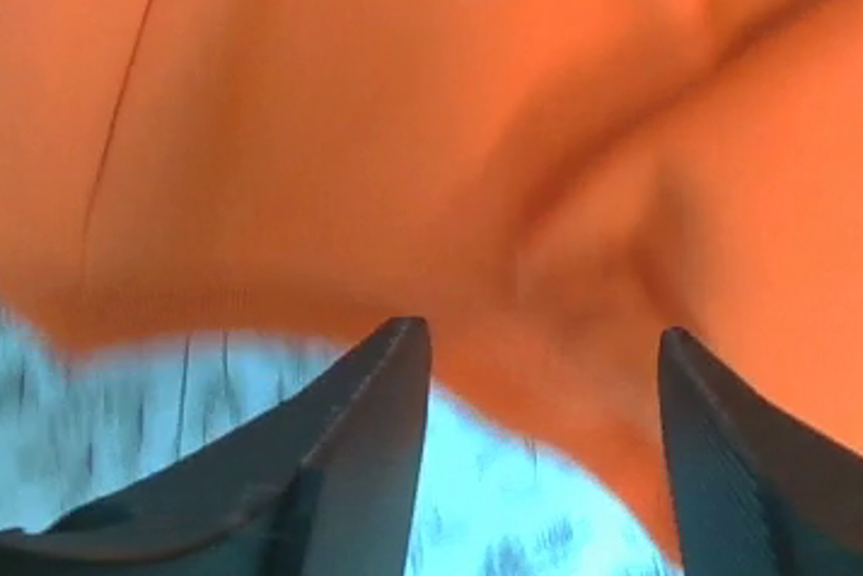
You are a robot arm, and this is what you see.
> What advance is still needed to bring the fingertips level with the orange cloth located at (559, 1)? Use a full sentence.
The remaining forward travel before the fingers are even with the orange cloth located at (559, 1) is 63 millimetres.
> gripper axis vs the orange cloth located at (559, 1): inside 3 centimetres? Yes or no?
yes
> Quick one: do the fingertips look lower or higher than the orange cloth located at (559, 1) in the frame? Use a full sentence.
The fingertips are lower in the frame.
